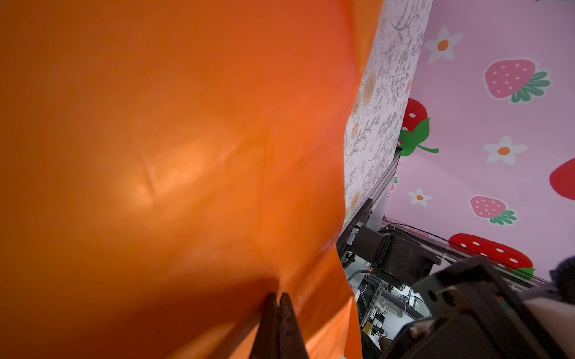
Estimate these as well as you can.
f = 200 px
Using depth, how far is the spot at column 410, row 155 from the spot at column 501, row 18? Approximately 293 mm
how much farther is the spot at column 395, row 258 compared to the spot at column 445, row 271 Approximately 252 mm
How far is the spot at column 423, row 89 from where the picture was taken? Approximately 471 mm
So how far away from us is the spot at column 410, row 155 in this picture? Approximately 570 mm
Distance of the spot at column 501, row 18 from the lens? Approximately 350 mm
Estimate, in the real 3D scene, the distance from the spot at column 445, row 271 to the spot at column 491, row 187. Approximately 553 mm
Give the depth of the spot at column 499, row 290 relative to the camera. Approximately 105 mm
